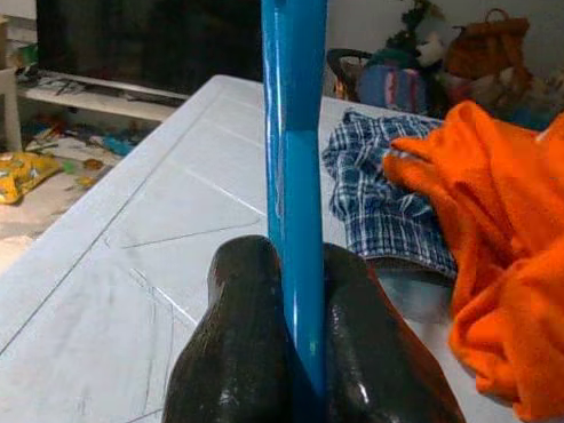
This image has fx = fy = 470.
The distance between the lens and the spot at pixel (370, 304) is 0.071 metres.
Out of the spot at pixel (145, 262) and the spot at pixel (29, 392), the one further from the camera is the spot at pixel (145, 262).
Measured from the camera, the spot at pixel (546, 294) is 0.198 metres away.
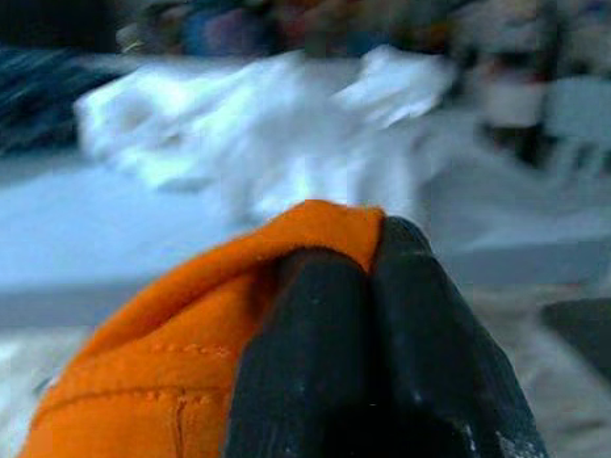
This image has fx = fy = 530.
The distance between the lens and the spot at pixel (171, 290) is 0.093 metres.
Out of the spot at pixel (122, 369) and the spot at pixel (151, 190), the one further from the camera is the spot at pixel (151, 190).
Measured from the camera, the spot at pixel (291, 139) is 0.388 metres away.
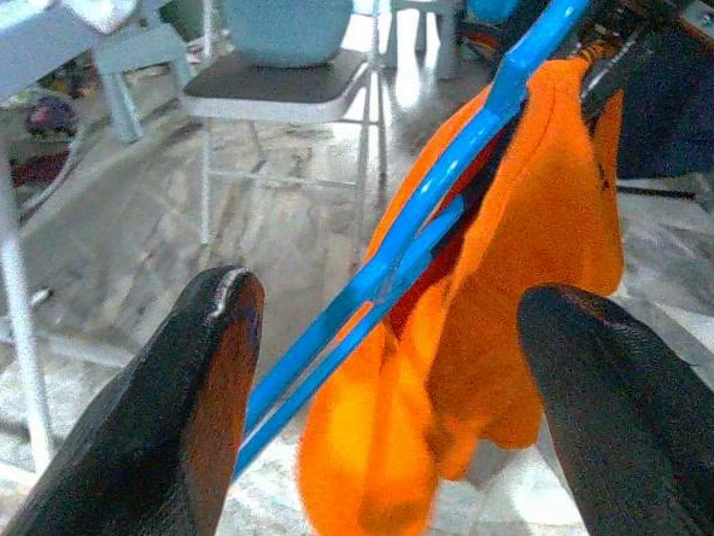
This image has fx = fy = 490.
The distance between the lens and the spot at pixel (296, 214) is 1.362 metres.
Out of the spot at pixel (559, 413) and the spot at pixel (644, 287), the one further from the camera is the spot at pixel (644, 287).
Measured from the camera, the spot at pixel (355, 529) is 0.295 metres away.
